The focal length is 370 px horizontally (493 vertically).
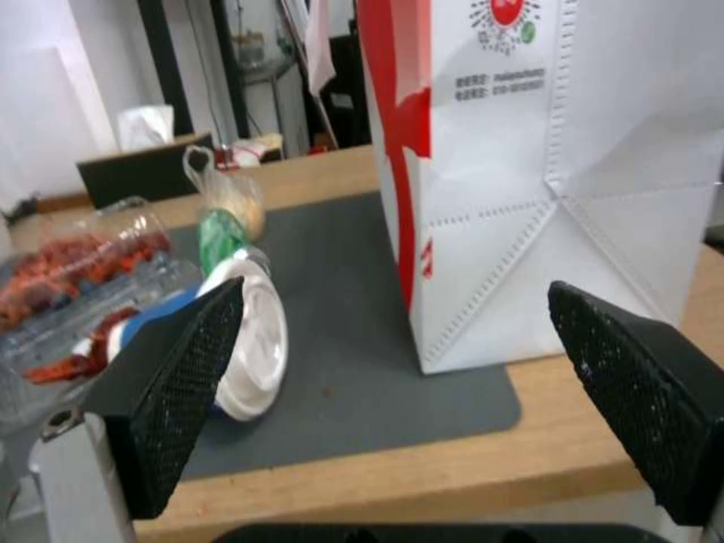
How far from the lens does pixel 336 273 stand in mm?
419

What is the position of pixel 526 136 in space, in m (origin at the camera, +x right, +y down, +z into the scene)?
(0.100, -0.063, 0.224)

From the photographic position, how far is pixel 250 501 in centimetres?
23.4

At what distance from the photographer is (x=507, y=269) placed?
254 millimetres

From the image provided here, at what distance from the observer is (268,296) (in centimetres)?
28.1

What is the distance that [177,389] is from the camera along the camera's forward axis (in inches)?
3.24

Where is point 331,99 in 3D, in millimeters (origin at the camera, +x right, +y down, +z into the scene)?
(-222, -898, 2505)

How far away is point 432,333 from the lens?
0.877 ft

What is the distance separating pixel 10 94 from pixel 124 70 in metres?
0.209

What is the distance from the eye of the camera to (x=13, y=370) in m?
0.352

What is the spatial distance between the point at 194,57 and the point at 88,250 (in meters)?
0.755

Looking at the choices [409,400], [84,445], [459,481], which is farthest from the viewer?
[409,400]

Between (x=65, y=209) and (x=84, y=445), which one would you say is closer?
(x=84, y=445)

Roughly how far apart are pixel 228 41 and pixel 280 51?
1.272m

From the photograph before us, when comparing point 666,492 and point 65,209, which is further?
point 65,209

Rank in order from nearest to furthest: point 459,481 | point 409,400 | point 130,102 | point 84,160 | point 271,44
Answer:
point 459,481 < point 409,400 < point 84,160 < point 130,102 < point 271,44

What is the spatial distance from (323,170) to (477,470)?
1.845 ft

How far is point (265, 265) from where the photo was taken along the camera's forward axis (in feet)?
1.243

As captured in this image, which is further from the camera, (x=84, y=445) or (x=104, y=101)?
(x=104, y=101)

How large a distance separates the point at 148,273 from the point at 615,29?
0.491 meters

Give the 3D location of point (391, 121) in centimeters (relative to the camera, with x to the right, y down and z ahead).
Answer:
(2.0, -8.5, 27.1)

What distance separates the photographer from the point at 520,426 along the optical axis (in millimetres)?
243

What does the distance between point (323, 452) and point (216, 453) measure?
8.0cm
